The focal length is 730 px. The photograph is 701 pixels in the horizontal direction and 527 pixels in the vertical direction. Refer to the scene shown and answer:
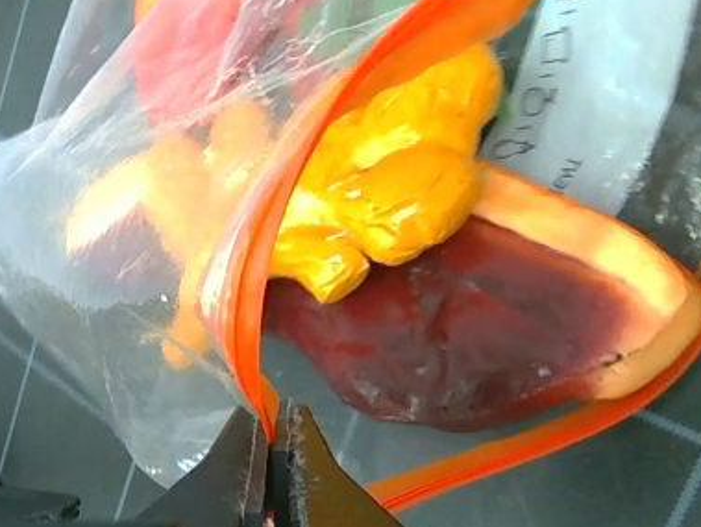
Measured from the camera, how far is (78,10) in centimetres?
39.8

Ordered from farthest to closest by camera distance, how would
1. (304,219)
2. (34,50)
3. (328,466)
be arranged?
1. (34,50)
2. (304,219)
3. (328,466)

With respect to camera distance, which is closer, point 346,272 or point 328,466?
point 328,466

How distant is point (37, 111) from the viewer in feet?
1.351

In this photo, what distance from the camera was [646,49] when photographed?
0.229m

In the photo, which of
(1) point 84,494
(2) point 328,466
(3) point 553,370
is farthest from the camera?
(1) point 84,494

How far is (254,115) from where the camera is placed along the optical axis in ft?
0.817

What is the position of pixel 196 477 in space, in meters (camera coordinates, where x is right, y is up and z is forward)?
(-0.021, -0.029, 0.094)

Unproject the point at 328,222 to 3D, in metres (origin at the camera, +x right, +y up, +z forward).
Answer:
(-0.007, 0.011, 0.209)

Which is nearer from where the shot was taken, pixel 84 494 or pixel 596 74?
pixel 596 74

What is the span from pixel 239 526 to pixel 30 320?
13.02 inches

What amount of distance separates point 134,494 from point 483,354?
208 mm

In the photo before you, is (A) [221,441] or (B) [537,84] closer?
(A) [221,441]

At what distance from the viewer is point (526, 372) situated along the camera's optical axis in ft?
0.633

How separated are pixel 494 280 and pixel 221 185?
10.1 cm

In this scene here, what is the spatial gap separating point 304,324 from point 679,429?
111 millimetres

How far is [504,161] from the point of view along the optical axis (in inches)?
9.47

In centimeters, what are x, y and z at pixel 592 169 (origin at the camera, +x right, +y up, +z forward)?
(7.3, 2.8, 23.1)

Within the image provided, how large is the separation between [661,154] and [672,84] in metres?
0.020

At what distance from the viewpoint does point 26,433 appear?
382 millimetres

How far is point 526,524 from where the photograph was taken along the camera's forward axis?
0.227m

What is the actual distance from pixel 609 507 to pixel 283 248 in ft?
0.403

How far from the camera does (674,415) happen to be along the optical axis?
20.9 centimetres
